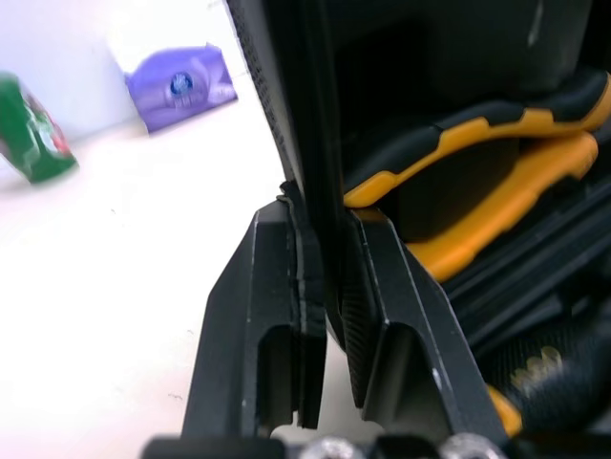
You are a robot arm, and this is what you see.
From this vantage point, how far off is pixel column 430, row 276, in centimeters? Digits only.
6.6

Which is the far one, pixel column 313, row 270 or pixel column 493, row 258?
pixel column 493, row 258

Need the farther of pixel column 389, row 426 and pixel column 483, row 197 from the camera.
pixel column 483, row 197

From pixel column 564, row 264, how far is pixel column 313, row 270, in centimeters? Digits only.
8.8

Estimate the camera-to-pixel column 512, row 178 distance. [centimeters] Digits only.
10.6

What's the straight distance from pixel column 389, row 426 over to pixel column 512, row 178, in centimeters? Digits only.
7.7

